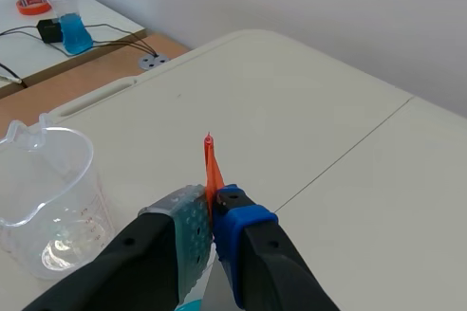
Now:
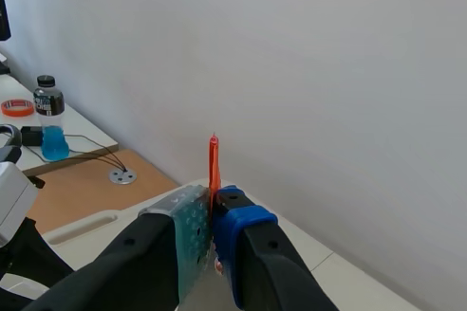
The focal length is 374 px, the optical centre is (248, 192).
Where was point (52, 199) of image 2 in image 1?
[80, 91]
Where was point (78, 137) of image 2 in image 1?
[101, 27]
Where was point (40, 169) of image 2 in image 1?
[65, 65]
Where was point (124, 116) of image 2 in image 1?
out of view
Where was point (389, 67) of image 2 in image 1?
out of view
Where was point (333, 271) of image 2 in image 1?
[416, 118]
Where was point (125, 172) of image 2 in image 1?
[156, 57]
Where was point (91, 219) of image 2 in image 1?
[107, 87]
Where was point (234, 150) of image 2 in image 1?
[275, 0]
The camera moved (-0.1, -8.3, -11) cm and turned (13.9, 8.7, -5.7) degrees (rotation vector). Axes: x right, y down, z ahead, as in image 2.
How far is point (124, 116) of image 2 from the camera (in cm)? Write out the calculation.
Match in image 1: out of view, so can't triangulate
Depth ≈ 111.0 cm
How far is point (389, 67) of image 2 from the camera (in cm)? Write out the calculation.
Match in image 1: out of view, so can't triangulate
Depth ≈ 57.8 cm
